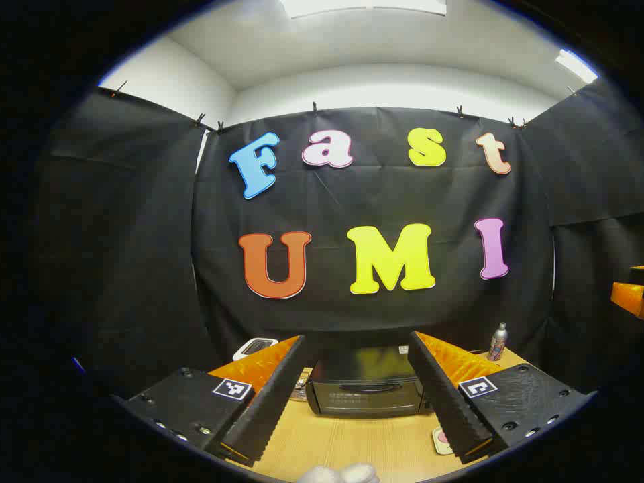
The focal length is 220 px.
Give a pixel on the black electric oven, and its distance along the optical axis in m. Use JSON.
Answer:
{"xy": [364, 389], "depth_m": 0.334}

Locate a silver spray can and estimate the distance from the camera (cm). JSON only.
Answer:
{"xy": [498, 342], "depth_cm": 44.5}

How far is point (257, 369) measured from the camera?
0.094 meters

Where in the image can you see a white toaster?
(255, 347)

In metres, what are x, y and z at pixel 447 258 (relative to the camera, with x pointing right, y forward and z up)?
(0.470, 0.704, -0.072)

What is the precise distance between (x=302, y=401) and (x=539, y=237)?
117.3 cm

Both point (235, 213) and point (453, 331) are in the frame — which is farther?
point (235, 213)

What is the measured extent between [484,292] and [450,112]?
3.323 ft

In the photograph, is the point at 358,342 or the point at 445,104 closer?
the point at 358,342

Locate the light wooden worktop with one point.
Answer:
(361,439)

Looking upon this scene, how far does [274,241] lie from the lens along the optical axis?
82.6 centimetres

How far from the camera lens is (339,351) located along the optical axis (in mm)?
527

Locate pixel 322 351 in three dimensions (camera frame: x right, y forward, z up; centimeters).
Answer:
(-1.5, 71.0, -46.4)

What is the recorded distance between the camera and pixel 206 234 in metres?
0.815

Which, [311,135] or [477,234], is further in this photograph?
[311,135]

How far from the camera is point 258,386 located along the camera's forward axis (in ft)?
0.251

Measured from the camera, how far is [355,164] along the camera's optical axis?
818mm

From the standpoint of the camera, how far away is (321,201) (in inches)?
32.26

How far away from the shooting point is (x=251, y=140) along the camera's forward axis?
0.901 metres

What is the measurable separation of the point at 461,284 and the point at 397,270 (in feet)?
0.861

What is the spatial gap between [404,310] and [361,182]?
57.9 cm
